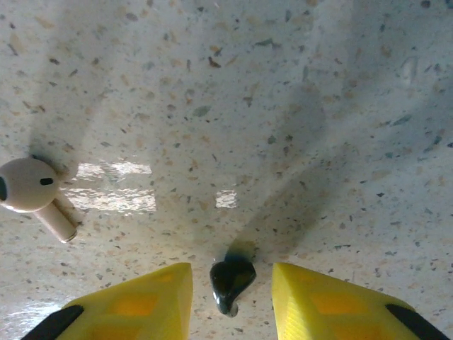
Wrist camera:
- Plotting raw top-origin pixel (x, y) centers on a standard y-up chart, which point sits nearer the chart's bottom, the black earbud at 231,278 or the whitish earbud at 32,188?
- the whitish earbud
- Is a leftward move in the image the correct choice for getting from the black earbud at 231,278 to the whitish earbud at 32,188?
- yes
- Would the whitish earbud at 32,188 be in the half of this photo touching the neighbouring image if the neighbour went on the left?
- yes
